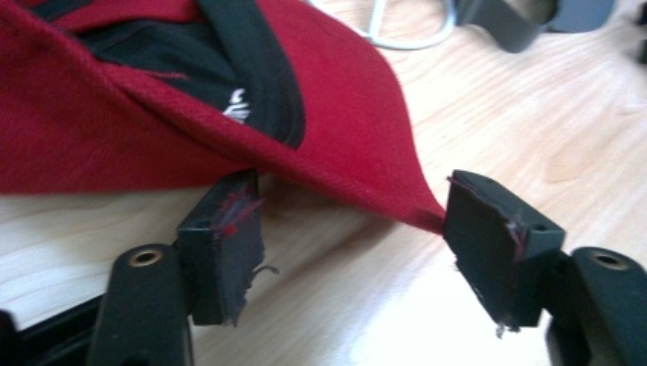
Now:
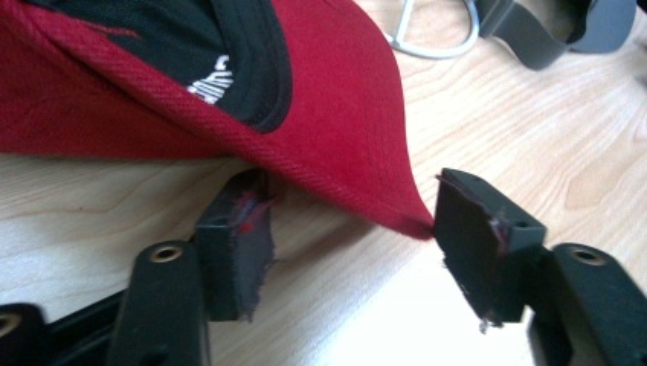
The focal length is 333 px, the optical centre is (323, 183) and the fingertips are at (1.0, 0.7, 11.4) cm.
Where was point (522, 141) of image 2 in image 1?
[500, 121]
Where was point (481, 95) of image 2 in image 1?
[458, 80]
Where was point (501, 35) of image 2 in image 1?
[477, 22]
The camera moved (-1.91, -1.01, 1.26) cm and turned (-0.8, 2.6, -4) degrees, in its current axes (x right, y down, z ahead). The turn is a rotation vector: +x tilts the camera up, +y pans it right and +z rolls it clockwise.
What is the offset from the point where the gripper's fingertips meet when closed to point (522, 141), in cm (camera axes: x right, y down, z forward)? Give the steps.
In image 1: (500, 121)
Lens distortion: small
With the camera's turn undone = (500, 121) rotated by (0.8, -2.6, 4) degrees = (485, 129)
Parallax in x = 485 - 522 = -37 px
Pixels from centre = 485 - 323 = 162 px
Depth = (focal length · move right - pixels from centre · move ahead) / parallax = (333 · (-1.91) - 162 · 1.26) / (-37) = (-636.03 - 204.12) / (-37) = -840.15 / (-37) = 22.7 cm
Right of the camera = (x - centre x) · depth / focal length = (522 - 323) · 22.7 / 333 = 13.6 cm
Down from the camera = (y - centre y) · depth / focal length = (141 - 183) · 22.7 / 333 = -2.9 cm
Offset = (right, down, depth) - fingertips = (13.6, -2.9, 22.7) - (1.0, 0.7, 11.4) = (12.6, -3.6, 11.3) cm
Is that point where the fingertips would close? no
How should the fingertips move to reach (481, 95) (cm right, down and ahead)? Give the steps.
In image 1: (458, 80)
Lens distortion: small
With the camera's turn undone = (458, 80) rotated by (0.8, -2.6, 4) degrees = (448, 86)
Parallax in x = 448 - 481 = -33 px
Pixels from centre = 448 - 323 = 125 px
Depth = (focal length · move right - pixels from centre · move ahead) / parallax = (333 · (-1.91) - 125 · 1.26) / (-33) = (-636.03 - 157.5) / (-33) = -793.53 / (-33) = 24.0 cm
Right of the camera = (x - centre x) · depth / focal length = (481 - 323) · 24.0 / 333 = 11.4 cm
Down from the camera = (y - centre y) · depth / focal length = (95 - 183) · 24.0 / 333 = -6.3 cm
Offset = (right, down, depth) - fingertips = (11.4, -6.3, 24.0) - (1.0, 0.7, 11.4) = (10.4, -7.0, 12.6) cm
Is that point where the fingertips would close? no
